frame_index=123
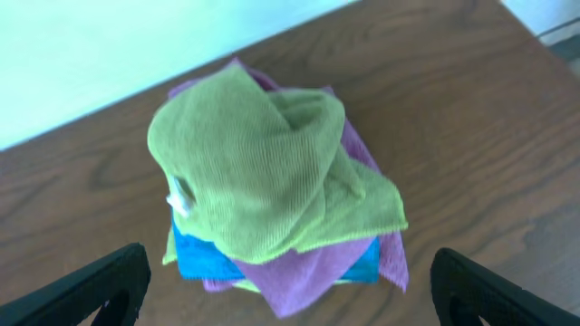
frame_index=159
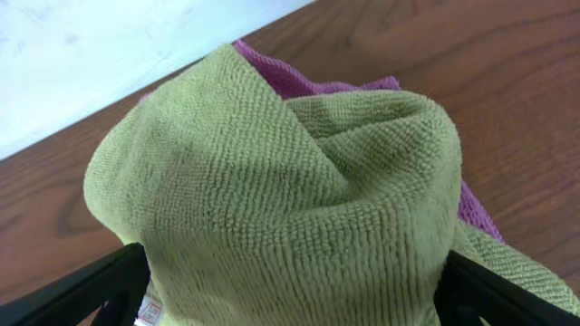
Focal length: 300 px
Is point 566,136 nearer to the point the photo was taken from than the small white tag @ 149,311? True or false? False
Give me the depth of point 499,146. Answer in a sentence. The depth is 20.0 cm.
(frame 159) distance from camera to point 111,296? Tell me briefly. About 7.7 cm from the camera.
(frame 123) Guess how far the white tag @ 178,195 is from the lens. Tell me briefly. Estimated at 23.5 cm.
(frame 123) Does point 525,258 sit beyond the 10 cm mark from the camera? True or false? True
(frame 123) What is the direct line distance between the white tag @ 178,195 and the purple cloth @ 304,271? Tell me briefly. Somewhere around 11.7 cm.
